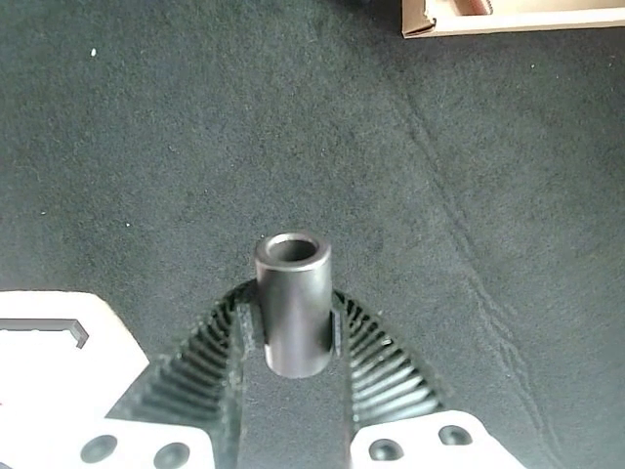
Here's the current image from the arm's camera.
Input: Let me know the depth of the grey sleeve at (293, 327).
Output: 119 millimeters
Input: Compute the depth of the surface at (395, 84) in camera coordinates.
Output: 278 millimeters
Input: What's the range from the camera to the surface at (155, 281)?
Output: 269 millimeters
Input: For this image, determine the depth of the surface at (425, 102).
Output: 285 millimeters
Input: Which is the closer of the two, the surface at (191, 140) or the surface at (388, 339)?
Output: the surface at (388, 339)
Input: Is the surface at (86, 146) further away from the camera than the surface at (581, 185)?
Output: no
